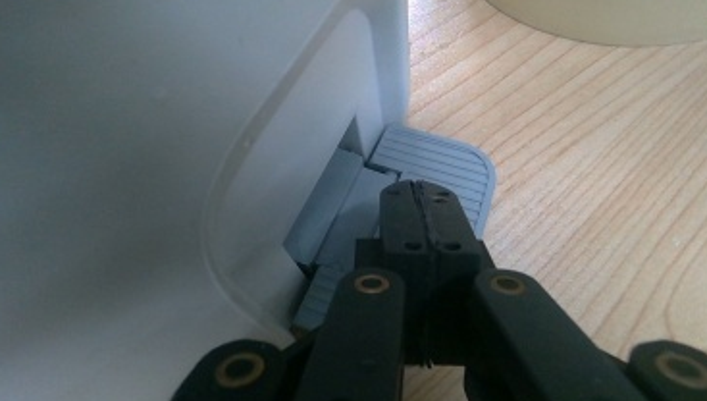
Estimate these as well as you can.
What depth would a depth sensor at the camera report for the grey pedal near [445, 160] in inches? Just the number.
5.1

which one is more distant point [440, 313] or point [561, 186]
point [561, 186]

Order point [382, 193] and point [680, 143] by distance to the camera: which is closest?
point [382, 193]

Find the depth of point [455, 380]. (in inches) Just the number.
3.8

